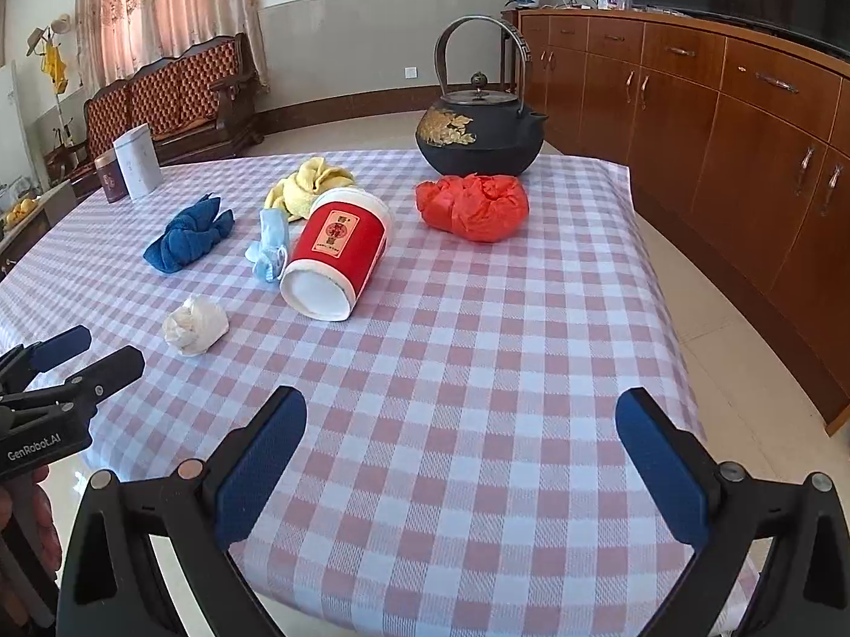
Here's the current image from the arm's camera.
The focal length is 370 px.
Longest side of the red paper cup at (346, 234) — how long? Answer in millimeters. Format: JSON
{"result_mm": 98}
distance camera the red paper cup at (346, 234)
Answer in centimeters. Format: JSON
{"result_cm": 23.5}
